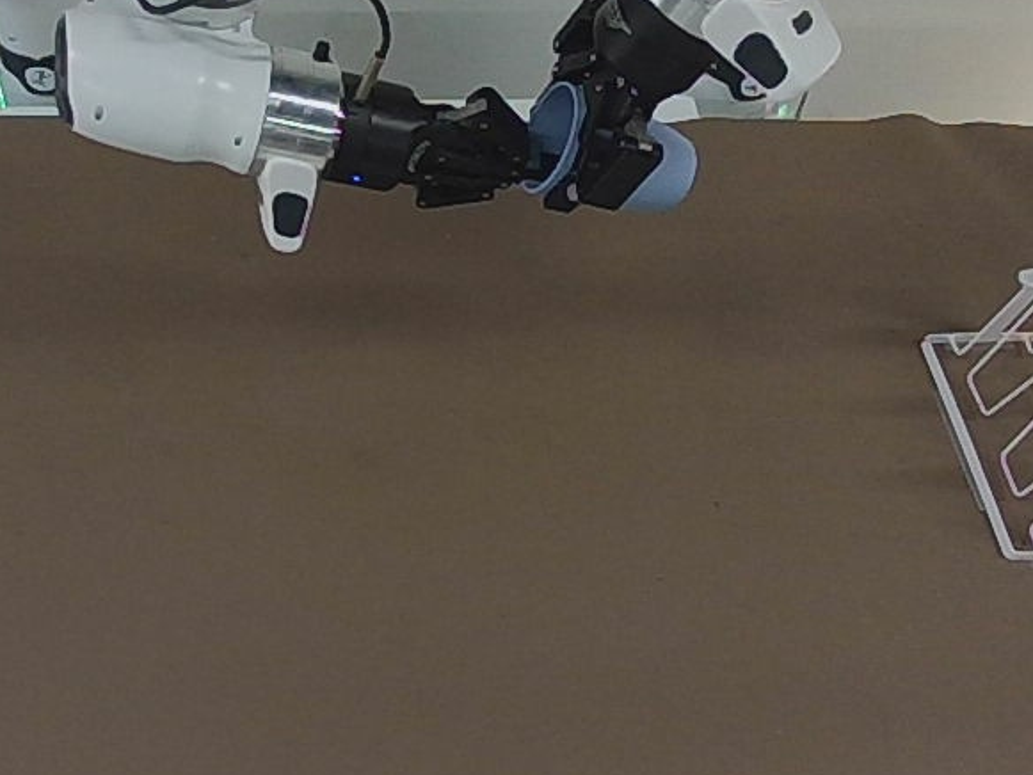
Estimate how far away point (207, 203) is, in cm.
116.6
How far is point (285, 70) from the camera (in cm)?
69.5
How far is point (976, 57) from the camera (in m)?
2.017
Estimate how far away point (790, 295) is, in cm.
110.1
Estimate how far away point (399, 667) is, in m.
0.881
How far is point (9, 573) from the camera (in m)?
0.921
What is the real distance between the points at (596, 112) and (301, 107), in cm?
18.7
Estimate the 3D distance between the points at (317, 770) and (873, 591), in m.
0.486
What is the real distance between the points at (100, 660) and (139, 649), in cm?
3.2
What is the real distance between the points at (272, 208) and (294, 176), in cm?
2.7
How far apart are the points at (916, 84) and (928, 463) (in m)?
1.312
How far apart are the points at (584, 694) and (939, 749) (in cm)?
27.4
